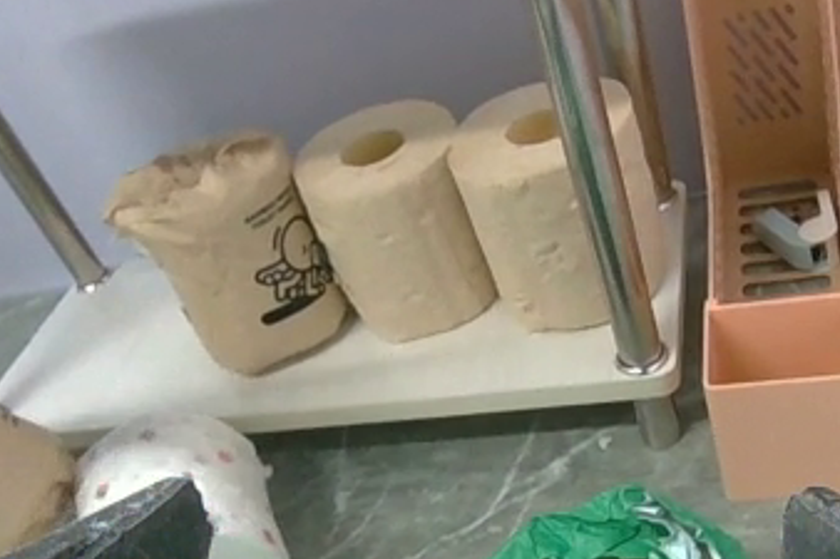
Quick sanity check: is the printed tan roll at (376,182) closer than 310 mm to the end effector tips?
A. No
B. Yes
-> A
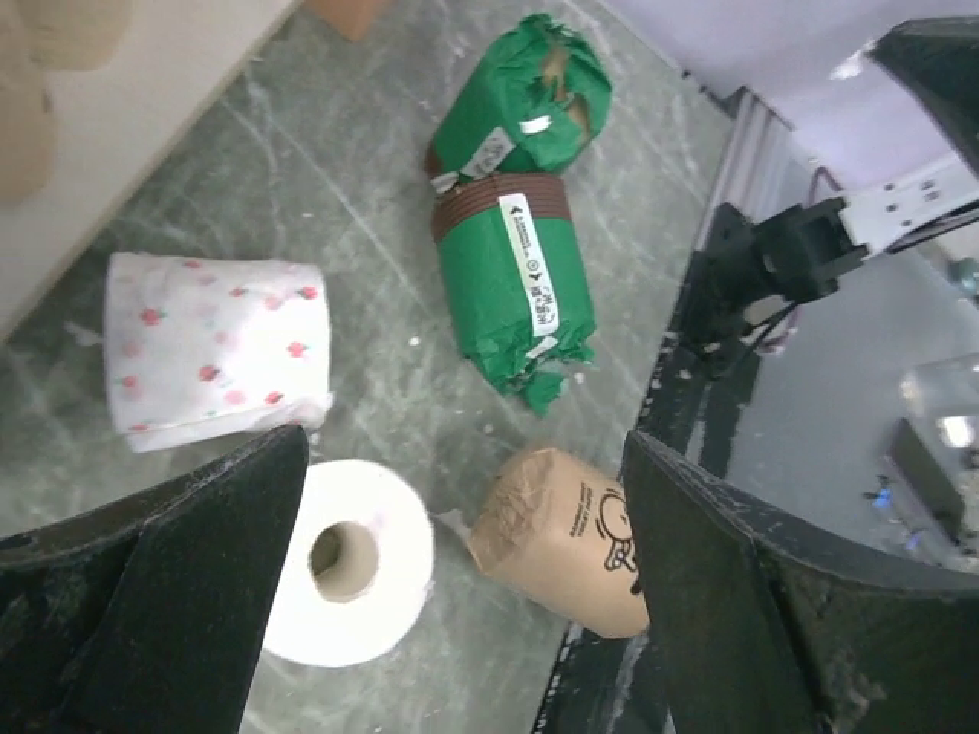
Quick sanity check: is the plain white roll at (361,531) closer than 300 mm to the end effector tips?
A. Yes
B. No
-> A
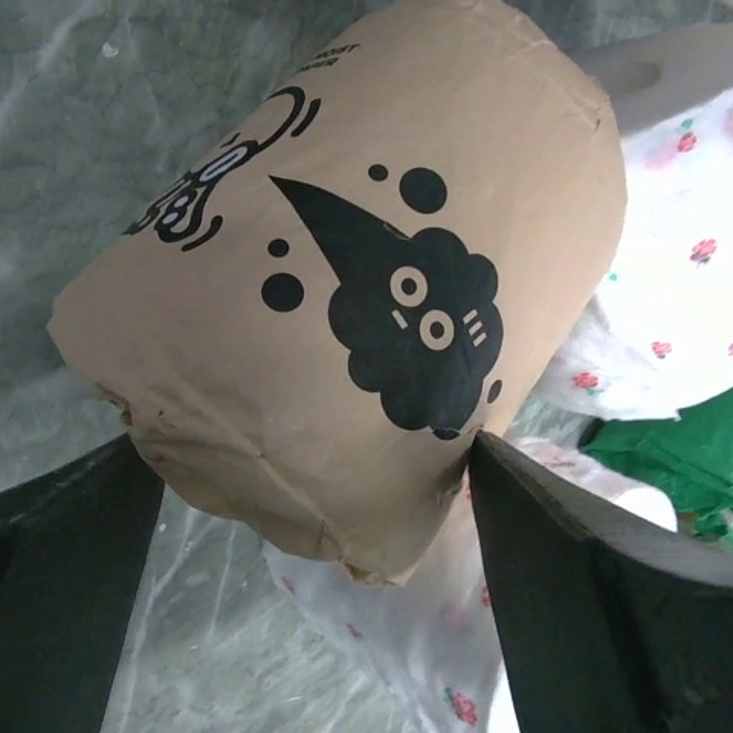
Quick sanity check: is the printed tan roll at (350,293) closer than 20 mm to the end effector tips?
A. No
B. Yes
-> A
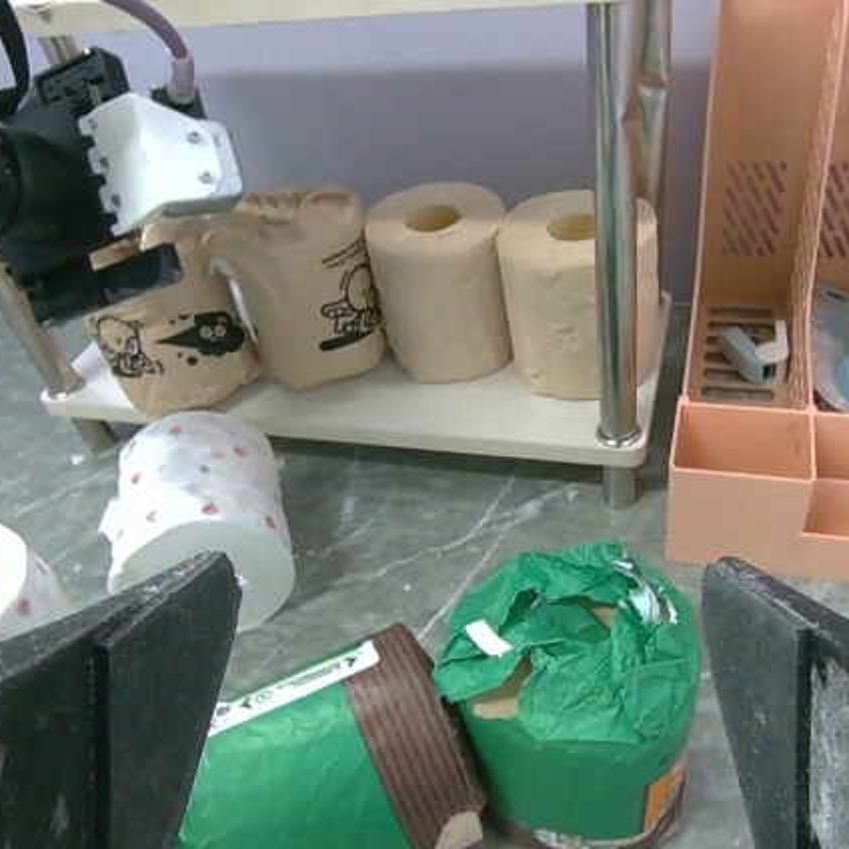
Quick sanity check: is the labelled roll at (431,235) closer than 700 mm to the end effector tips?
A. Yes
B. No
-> A
